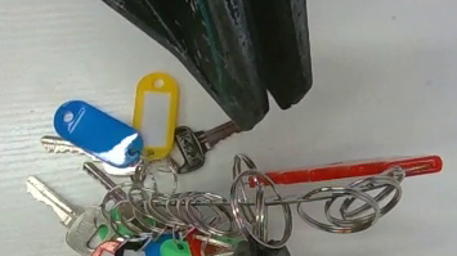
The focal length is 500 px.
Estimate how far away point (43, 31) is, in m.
0.263
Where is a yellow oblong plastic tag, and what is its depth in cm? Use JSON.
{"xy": [156, 115], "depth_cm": 26.5}
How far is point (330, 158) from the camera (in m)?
0.277
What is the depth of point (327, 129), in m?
0.279
